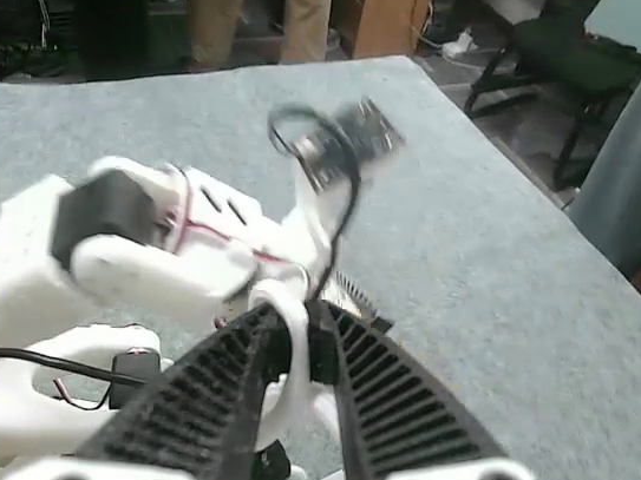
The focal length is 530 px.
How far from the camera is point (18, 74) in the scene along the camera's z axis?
1.550 meters

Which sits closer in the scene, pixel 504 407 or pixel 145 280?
pixel 145 280

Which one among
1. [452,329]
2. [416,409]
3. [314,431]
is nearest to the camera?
[416,409]

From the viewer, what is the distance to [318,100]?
728 millimetres

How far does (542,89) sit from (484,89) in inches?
11.53

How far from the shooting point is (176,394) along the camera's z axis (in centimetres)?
9.6

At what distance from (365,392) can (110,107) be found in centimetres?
63.0

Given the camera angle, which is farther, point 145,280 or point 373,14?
point 373,14

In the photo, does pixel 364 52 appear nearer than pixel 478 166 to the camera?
No

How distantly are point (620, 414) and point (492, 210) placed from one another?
0.833ft

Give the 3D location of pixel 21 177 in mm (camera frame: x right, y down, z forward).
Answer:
(-300, -63, 549)

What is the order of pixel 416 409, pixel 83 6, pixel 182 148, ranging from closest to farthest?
pixel 416 409 < pixel 182 148 < pixel 83 6

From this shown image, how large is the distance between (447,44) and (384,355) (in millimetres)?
2208

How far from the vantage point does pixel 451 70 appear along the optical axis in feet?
6.747

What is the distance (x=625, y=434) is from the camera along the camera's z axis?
1.499 ft

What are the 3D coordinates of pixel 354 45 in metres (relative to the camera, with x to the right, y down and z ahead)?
(0.122, -0.696, 1.899)

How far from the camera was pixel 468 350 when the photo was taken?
0.489 m

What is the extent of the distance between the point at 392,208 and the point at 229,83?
0.295 meters

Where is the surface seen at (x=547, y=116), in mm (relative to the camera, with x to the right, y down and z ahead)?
(819, -448, 1912)

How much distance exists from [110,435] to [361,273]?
0.451 m

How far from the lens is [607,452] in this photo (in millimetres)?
444

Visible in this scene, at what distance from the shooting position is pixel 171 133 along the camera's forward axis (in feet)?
2.068

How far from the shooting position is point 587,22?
5.279 ft
